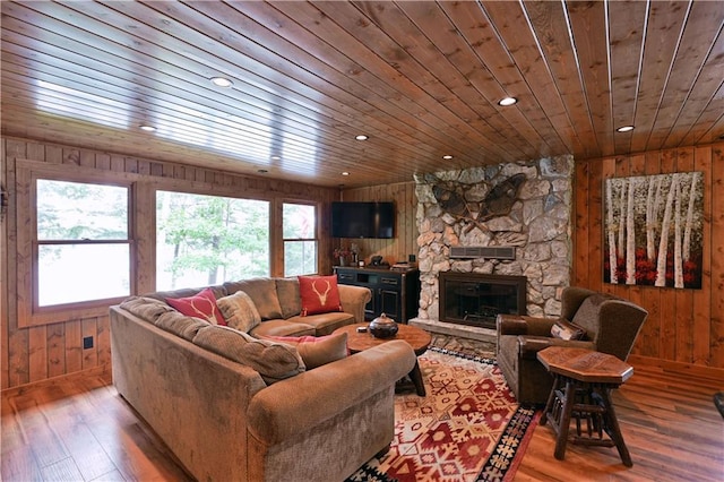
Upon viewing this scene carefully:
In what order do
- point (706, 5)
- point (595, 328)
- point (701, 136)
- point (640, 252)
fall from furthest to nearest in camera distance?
point (640, 252)
point (701, 136)
point (595, 328)
point (706, 5)

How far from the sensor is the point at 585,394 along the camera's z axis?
2459mm

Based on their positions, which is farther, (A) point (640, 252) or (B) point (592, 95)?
(A) point (640, 252)

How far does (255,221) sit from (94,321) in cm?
232

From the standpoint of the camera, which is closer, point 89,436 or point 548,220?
point 89,436

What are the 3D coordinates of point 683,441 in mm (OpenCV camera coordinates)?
(2194, 1369, 2324)

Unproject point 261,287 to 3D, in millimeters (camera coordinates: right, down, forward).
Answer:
(-1187, 557, 4043)

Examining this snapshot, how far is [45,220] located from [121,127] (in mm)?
1372

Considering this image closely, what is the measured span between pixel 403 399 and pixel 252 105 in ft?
8.59

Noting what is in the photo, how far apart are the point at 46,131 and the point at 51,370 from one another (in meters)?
2.26

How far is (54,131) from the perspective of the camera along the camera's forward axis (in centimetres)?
297

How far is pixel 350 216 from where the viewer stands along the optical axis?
601 cm

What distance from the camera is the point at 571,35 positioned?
5.21ft

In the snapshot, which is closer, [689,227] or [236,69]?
[236,69]

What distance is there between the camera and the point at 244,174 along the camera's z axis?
5012 mm

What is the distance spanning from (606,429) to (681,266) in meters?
2.38

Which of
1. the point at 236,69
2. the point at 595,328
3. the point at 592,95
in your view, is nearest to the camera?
the point at 236,69

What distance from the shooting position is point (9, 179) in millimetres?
3070

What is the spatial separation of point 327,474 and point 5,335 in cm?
333

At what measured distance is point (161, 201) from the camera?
13.6 ft

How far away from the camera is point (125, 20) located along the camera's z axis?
4.74 ft

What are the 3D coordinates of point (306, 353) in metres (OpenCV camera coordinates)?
(-0.30, 0.61, 1.83)

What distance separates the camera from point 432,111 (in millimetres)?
2549
